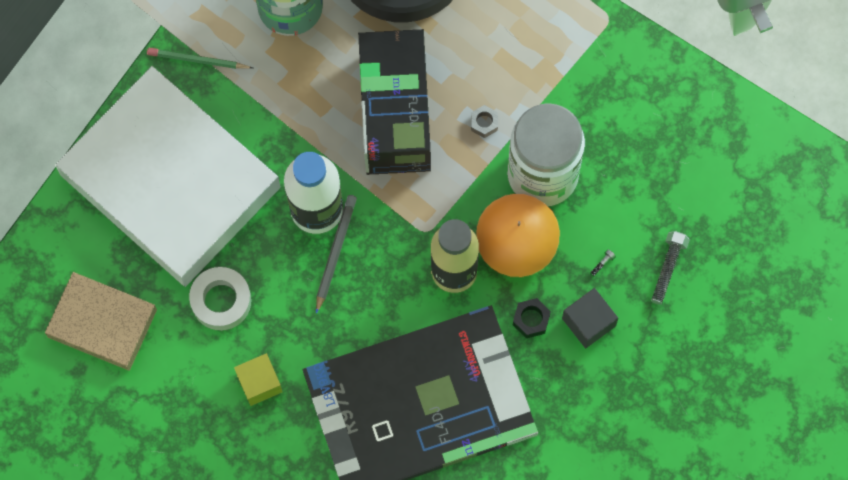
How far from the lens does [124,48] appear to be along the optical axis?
10.458 feet

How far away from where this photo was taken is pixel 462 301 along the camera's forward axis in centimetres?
234.3

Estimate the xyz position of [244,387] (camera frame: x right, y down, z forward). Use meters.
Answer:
(-0.167, 0.137, 2.289)

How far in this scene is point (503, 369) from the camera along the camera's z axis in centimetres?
230.9

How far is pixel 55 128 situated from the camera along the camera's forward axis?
3.160m

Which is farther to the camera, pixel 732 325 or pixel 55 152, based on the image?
pixel 55 152

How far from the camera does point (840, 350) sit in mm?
2327

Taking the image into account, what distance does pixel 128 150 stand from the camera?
2.345m

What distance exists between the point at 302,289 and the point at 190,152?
0.554 ft

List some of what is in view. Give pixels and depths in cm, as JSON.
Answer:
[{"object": "jar", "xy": [546, 153], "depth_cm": 225.2}, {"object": "block", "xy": [258, 379], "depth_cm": 229.1}]

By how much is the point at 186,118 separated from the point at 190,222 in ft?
0.340

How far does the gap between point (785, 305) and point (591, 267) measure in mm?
188

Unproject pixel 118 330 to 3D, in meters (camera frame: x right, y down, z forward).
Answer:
(-0.288, 0.085, 2.316)

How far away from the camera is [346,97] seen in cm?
239.6

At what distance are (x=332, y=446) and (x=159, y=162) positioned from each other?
318 mm

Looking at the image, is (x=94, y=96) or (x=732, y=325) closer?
(x=732, y=325)

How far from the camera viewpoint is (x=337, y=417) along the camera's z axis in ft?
7.542
